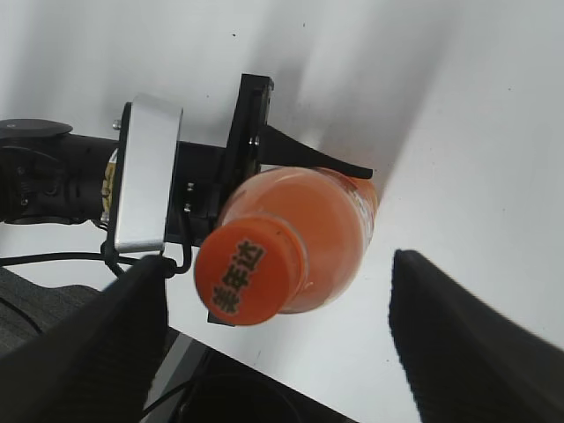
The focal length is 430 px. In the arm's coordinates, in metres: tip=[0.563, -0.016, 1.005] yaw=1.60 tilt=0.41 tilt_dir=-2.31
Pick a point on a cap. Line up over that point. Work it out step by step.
Cap: at (251, 270)
Where the gripper would land: (280, 285)
Gap right in the picture ≈ -0.007 m
Gap up in the picture ≈ 0.004 m
Picture right, in the arm's axes = (cos(yaw), sin(yaw)) = (cos(1.60), sin(1.60)) = (-0.029, 1.000)
Picture up, in the arm's axes = (-sin(yaw), cos(yaw)) = (-1.000, -0.029)
Move = gap right × picture right + gap up × picture up = -0.007 × (-0.029, 1.000) + 0.004 × (-1.000, -0.029) = (-0.004, -0.007) m
Goal = tip + move = (0.563, -0.016) + (-0.004, -0.007) = (0.559, -0.023) m
Length of the move = √((-0.004)² + (-0.007)²) = 0.008 m
Lined up before moving (within 0.02 m)? 0.008 < 0.02, so yes
